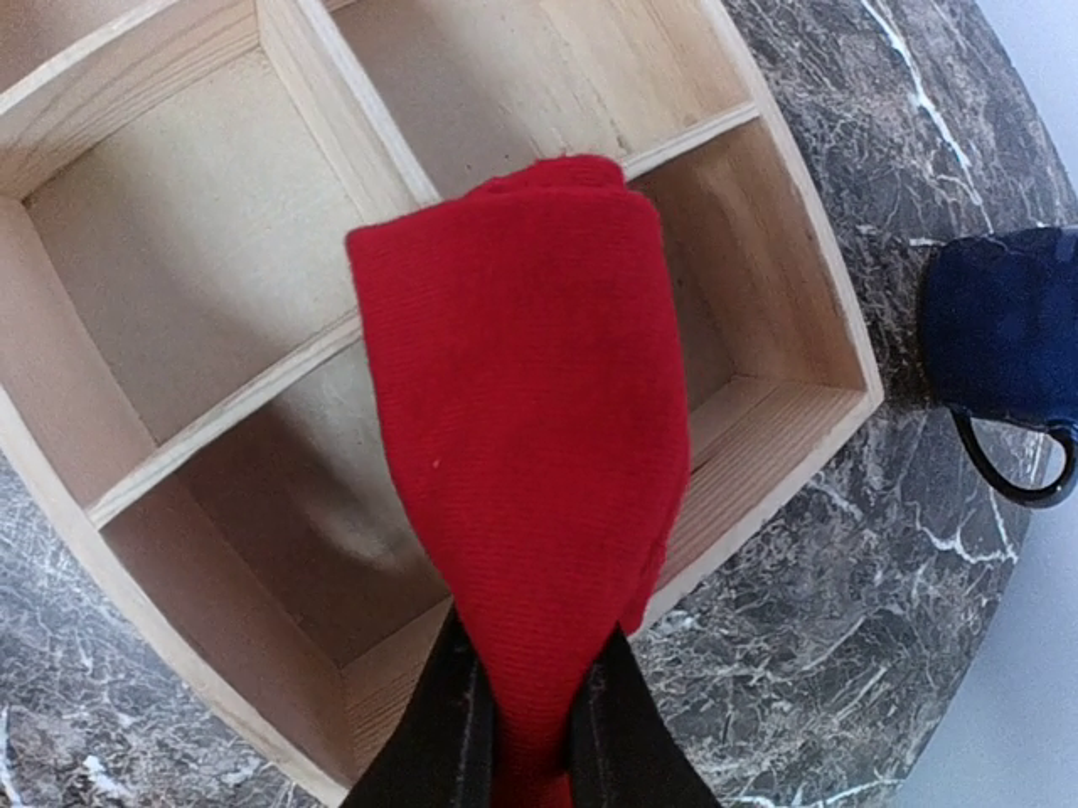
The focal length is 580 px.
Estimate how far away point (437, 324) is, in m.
0.068
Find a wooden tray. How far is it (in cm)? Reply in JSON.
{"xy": [196, 150], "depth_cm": 11.2}
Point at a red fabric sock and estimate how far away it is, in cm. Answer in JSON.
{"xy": [517, 303], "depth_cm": 6.4}
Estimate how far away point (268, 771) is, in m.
0.137
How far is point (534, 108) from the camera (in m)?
0.139
